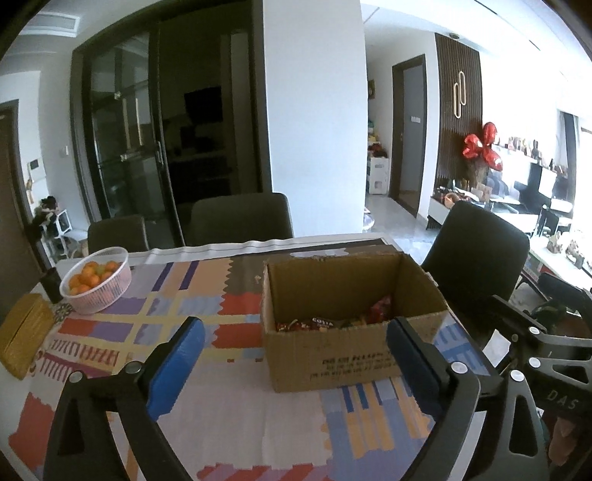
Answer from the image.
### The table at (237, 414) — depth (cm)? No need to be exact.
Approx. 27 centimetres.

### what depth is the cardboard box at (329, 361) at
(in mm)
Approx. 261 millimetres.

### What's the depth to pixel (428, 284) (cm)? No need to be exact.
Approx. 30 centimetres.

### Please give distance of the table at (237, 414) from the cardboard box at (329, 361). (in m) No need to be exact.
Approx. 0.17 metres.

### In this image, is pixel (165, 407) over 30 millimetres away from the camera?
Yes.

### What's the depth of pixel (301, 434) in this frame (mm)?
Approx. 242 millimetres.

